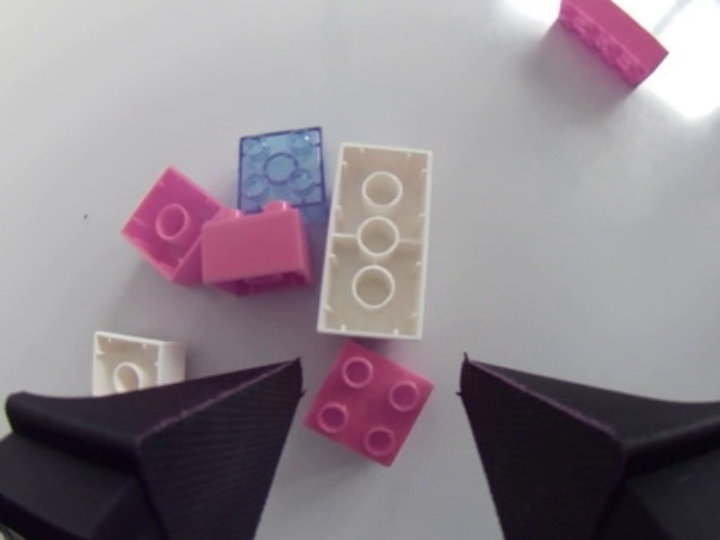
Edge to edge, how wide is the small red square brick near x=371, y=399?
30 millimeters.
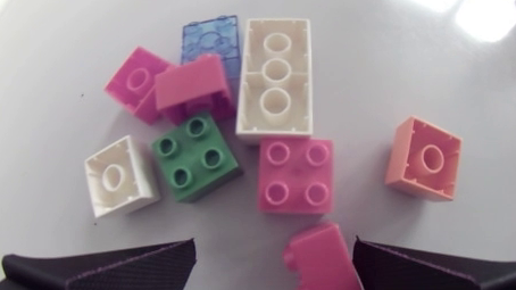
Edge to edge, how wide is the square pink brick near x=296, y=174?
31 millimeters.
